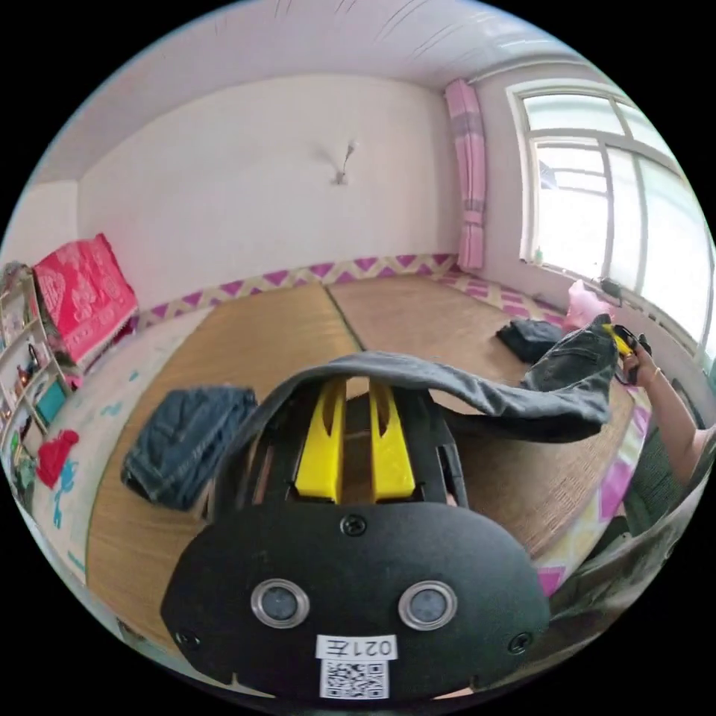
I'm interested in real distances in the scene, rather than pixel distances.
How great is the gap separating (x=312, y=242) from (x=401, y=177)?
4.563 ft

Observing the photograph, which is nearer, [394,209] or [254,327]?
[254,327]

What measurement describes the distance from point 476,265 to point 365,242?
1.52 metres

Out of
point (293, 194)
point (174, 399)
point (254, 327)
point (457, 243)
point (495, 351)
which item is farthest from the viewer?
point (457, 243)

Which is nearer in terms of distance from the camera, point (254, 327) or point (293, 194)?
point (254, 327)

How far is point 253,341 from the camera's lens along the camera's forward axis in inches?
44.65

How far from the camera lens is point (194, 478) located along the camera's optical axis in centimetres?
37.6

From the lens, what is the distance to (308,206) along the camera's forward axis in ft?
6.19

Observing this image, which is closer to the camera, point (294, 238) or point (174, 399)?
point (174, 399)

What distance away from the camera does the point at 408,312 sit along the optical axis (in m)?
1.41

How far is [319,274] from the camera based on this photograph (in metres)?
2.34

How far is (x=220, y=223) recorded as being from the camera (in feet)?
5.46

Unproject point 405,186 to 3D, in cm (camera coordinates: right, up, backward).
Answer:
(56.5, 219.6, -201.0)

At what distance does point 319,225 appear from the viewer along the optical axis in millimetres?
2046

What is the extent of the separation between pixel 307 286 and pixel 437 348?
1751 millimetres

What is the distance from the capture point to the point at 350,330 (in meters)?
1.18

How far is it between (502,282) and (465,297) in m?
1.07

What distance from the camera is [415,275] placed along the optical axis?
8.199 ft

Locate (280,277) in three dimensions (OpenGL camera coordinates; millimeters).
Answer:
(-905, 1002, -2204)

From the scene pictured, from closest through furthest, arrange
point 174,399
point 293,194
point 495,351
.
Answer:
point 174,399 → point 495,351 → point 293,194

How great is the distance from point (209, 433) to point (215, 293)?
7.330 ft

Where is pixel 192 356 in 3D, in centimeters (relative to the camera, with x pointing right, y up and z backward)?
(-102.3, 5.1, -105.4)

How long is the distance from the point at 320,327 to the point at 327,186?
1839 mm
